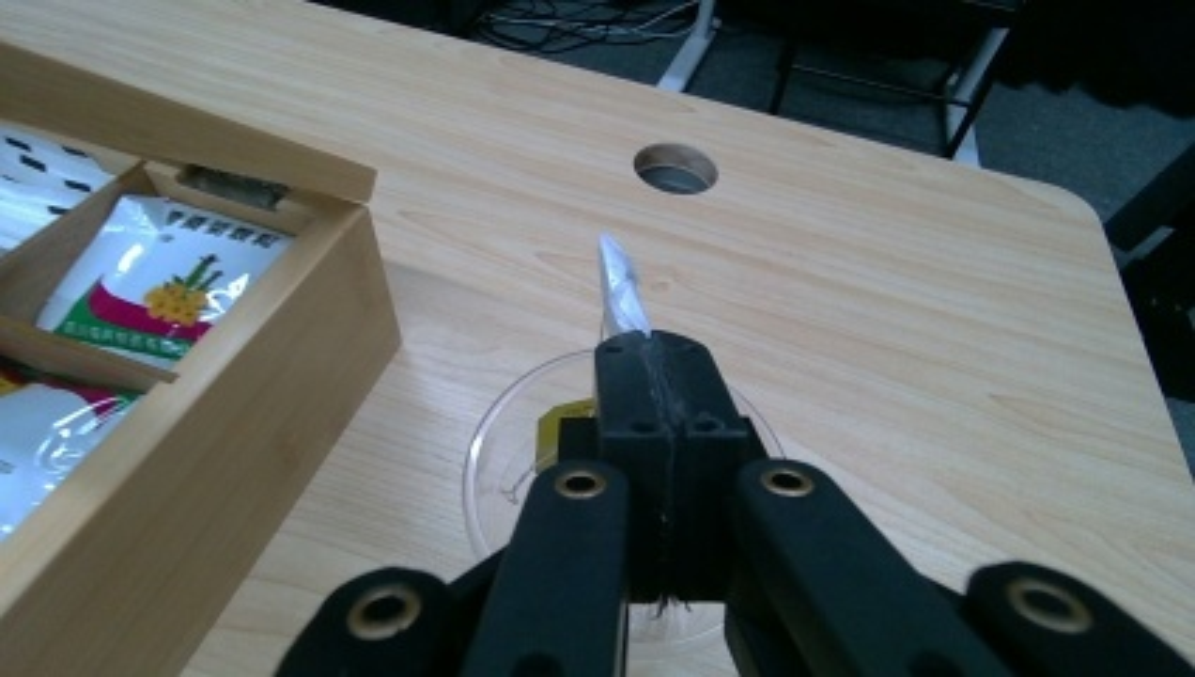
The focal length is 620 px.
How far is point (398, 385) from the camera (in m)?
0.248
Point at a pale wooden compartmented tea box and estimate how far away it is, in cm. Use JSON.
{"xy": [125, 557], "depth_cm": 14.6}
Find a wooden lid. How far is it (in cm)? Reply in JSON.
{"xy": [60, 100], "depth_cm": 11.9}
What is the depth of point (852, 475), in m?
0.241
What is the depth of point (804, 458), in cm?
24.4
